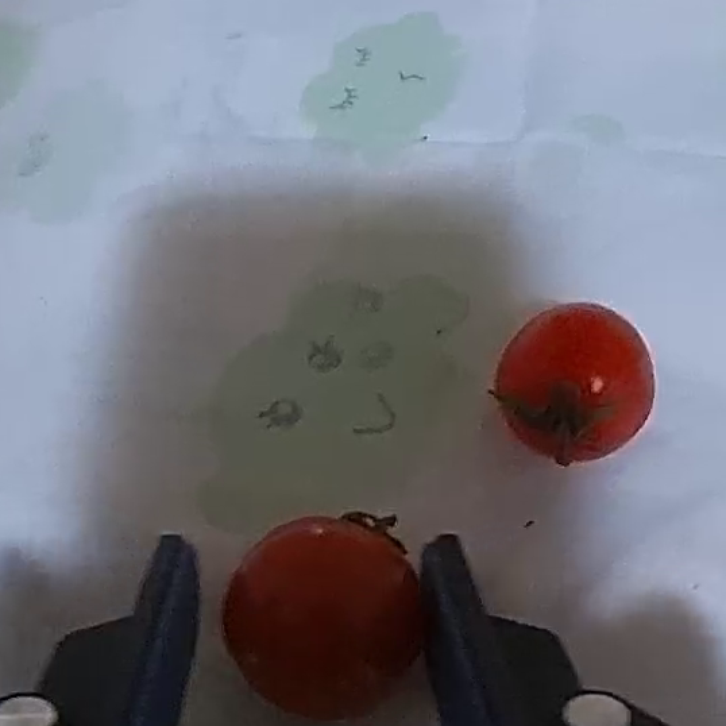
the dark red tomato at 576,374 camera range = 12.6 centimeters.
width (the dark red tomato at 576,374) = 2.6 centimeters.
